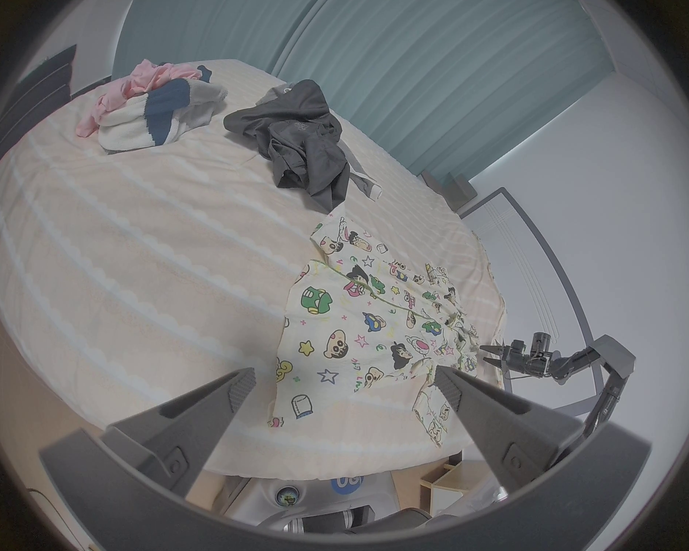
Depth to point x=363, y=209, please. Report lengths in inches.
20.6 in
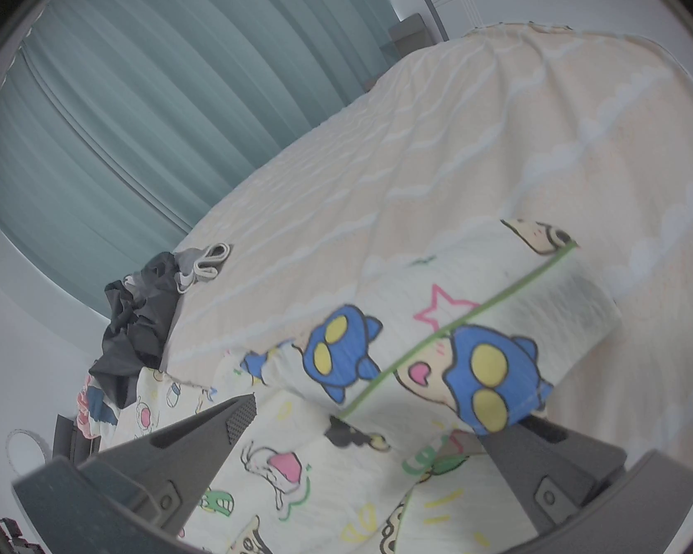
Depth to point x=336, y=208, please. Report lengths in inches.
9.9 in
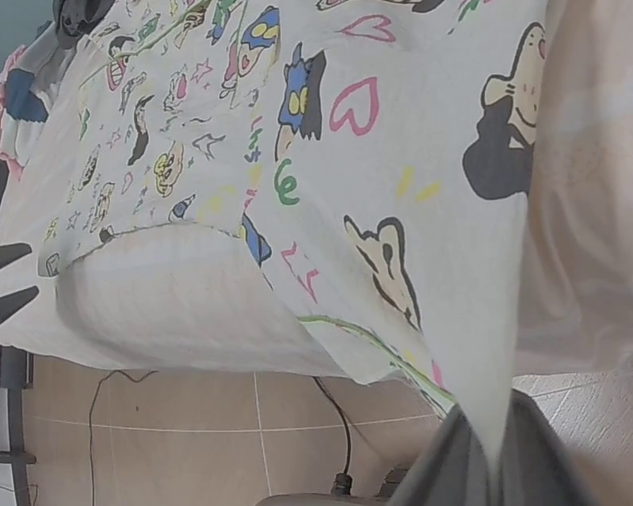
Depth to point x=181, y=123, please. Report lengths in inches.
11.9 in
